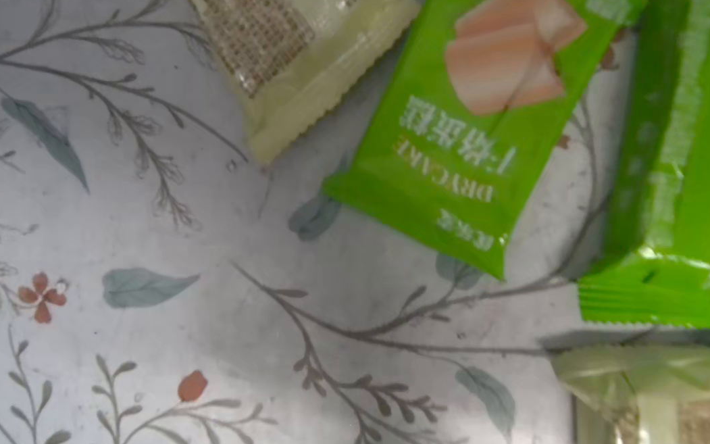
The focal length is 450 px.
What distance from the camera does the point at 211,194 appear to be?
0.446 ft

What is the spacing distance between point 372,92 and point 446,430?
0.306 ft

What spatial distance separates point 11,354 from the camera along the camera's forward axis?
0.490ft

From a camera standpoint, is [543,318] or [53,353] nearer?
[543,318]

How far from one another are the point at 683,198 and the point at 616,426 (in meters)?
0.06

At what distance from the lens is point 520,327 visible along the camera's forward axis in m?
0.12

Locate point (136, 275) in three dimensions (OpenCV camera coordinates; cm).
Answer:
(-6.5, 1.6, 14.1)

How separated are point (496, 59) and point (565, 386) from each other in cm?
8.0

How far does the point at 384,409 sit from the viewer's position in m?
0.13

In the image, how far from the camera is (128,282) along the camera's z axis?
14.1 centimetres

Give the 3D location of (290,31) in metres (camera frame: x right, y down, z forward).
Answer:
(-0.015, -0.042, 0.115)

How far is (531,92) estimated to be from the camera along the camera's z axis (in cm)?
10.7

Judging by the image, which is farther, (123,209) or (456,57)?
(123,209)

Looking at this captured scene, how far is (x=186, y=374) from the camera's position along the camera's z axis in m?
0.14

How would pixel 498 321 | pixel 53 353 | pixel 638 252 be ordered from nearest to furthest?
pixel 638 252
pixel 498 321
pixel 53 353

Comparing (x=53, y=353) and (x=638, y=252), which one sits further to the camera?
(x=53, y=353)

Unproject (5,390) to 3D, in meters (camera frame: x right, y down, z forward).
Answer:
(-0.113, 0.052, 0.151)

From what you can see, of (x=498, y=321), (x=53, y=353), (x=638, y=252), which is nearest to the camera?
(x=638, y=252)

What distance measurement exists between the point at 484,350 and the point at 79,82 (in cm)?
13.8

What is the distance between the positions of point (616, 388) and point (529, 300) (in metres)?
0.03

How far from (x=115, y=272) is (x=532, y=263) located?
0.405 ft

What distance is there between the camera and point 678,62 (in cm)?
10.1

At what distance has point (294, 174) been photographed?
0.13 metres
